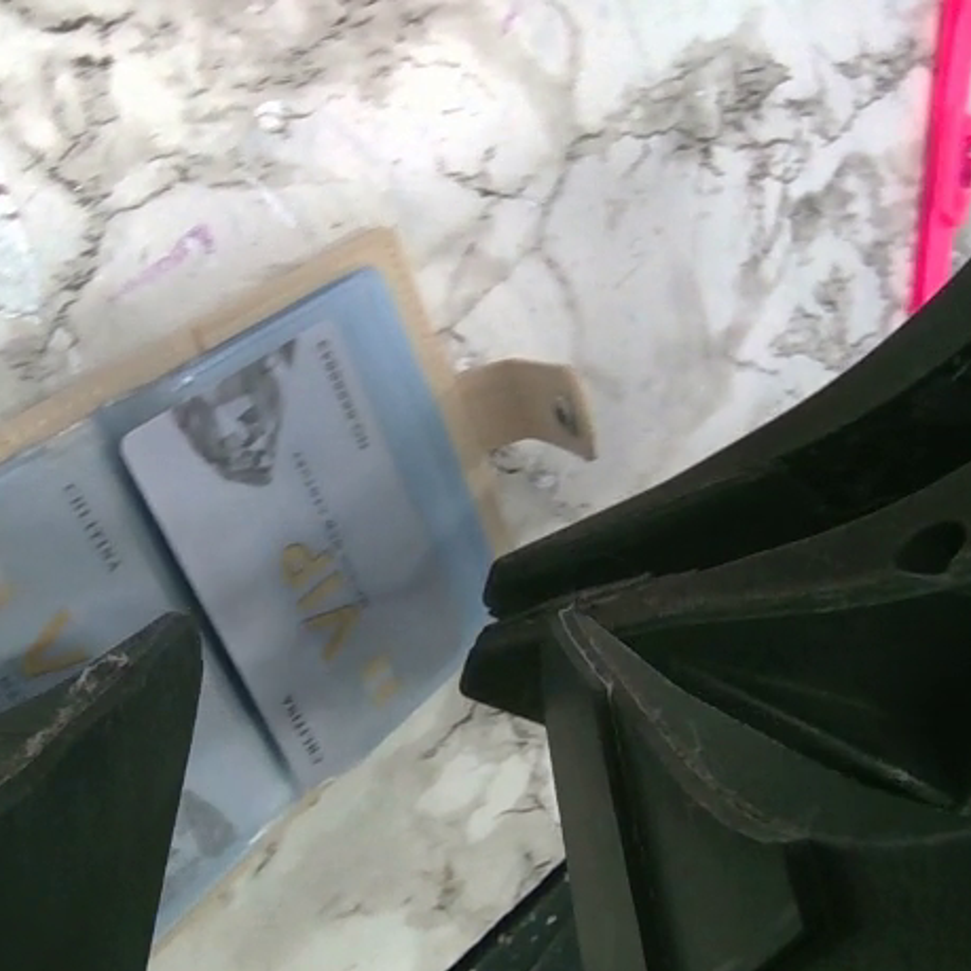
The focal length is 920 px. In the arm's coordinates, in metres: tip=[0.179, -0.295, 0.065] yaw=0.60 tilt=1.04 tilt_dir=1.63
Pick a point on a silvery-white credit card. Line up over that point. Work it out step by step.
Silvery-white credit card: pixel (295, 466)
Spot straight below the gripper: (235, 608)
Gap right in the image ≈ 0.014 m
Gap up in the image ≈ 0.028 m
Image right, in the arm's axes = (cos(yaw), sin(yaw)) = (cos(0.60), sin(0.60)) = (0.825, 0.565)
Image up, in the arm's axes = (-sin(yaw), cos(yaw)) = (-0.565, 0.825)
Move = gap right × image right + gap up × image up = 0.014 × (0.825, 0.565) + 0.028 × (-0.565, 0.825) = (-0.004, 0.031) m
Target = tip + move = (0.179, -0.295) + (-0.004, 0.031) = (0.175, -0.264) m
Distance to move = √((-0.004)² + 0.031²) = 0.031 m
Lined up before the move (within 0.02 m)? 0.031 ≥ 0.02, so no
